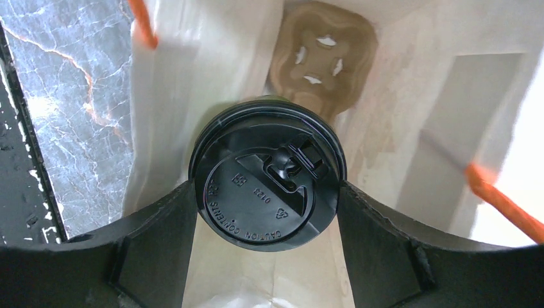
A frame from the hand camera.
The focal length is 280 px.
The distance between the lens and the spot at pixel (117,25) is 24.5 cm.
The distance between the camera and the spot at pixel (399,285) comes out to 7.5 cm.
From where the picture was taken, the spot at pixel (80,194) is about 28.4 cm away.
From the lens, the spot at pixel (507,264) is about 4.4 cm away.
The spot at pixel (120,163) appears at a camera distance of 29.3 cm.
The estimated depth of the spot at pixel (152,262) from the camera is 8.7 cm.
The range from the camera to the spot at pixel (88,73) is 24.8 cm.
